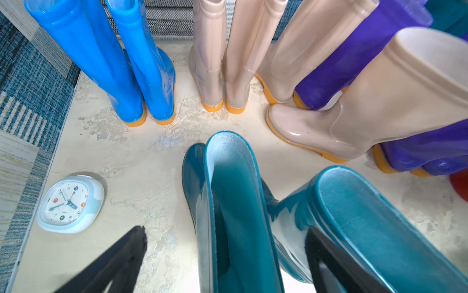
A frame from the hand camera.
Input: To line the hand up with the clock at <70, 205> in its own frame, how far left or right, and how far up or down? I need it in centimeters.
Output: Left by 30 cm, down by 15 cm
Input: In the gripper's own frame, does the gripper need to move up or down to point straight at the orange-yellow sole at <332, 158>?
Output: Down
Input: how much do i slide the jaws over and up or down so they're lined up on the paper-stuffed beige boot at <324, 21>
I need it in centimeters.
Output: Right by 19 cm, up by 14 cm
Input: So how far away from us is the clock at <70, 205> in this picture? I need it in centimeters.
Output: 31 cm
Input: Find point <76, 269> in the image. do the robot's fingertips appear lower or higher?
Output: Higher
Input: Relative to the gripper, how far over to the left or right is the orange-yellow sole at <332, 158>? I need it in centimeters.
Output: Right by 28 cm
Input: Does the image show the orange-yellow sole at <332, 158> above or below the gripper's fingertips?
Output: Above
